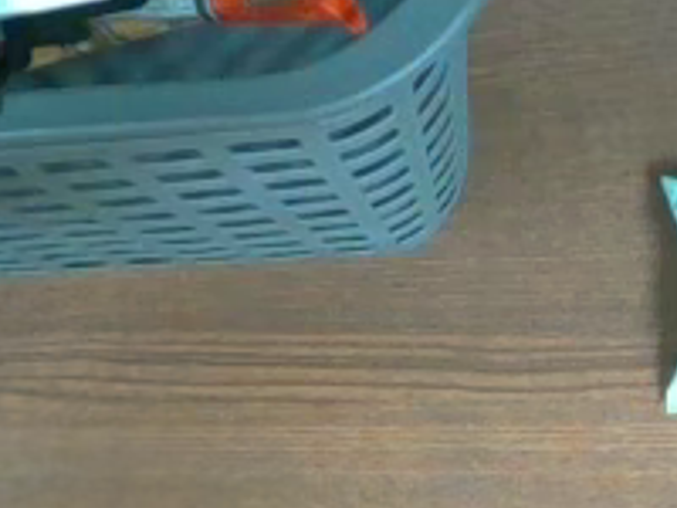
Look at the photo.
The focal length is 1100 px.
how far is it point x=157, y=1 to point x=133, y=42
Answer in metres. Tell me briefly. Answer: Roughly 0.194 meters in a straight line.
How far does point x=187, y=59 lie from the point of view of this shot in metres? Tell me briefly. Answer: 0.622 meters from the camera.
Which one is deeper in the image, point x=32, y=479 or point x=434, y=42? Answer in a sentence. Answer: Point x=32, y=479 is farther.
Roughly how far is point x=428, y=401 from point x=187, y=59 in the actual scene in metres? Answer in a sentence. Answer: I get 0.235 meters.
